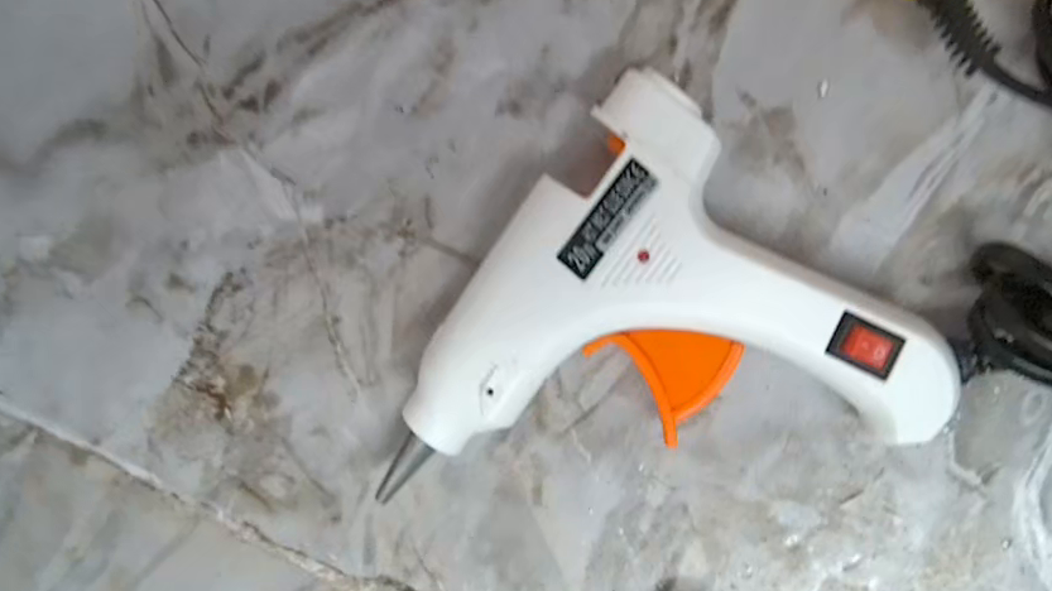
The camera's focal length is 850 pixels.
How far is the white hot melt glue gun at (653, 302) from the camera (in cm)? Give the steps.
True size ≈ 9.2 cm
Endpoints: (629, 70), (669, 444)
Apparent size = √((669 - 629)² + (444 - 70)²) = 376 px
Distance = focal length · true size / apparent size = 850 · 9.2 / 376 = 20.8 cm
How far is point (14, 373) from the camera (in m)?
0.264
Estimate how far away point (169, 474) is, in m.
0.259
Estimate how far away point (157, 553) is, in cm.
26.3
